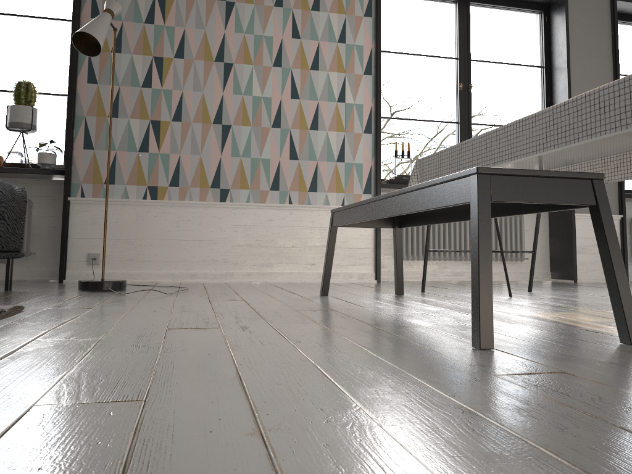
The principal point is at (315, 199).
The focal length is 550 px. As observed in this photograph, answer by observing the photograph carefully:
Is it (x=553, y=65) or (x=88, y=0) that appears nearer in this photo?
(x=88, y=0)

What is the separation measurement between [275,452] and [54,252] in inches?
155

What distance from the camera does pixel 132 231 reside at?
155 inches

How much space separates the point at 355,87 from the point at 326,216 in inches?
42.7

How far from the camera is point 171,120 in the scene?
13.4 feet

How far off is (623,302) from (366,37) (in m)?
3.49

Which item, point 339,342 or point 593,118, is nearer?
point 339,342

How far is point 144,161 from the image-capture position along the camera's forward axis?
4.01 meters

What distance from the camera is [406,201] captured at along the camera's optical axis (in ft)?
6.20

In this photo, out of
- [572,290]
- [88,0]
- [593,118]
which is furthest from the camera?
[88,0]

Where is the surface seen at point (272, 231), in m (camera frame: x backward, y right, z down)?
(-4.17, -0.33, 0.24)

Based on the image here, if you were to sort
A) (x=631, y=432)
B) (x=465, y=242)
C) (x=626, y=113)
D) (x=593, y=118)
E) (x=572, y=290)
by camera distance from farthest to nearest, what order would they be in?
(x=465, y=242) > (x=572, y=290) > (x=593, y=118) > (x=626, y=113) > (x=631, y=432)

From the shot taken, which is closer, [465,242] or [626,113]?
[626,113]

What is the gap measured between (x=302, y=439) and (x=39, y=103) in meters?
36.7

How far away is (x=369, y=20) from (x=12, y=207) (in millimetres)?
3062

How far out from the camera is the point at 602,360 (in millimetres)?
1191

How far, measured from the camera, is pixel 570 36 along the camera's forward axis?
4.94 m

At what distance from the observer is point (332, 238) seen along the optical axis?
9.44 ft

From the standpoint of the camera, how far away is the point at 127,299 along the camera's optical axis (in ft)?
8.49

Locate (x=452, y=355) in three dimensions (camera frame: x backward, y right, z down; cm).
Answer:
(-125, 31, 36)

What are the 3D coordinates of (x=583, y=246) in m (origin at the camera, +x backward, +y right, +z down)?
(-4.77, 2.34, 0.41)

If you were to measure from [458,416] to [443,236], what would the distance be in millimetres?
4083

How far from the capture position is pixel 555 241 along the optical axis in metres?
4.95
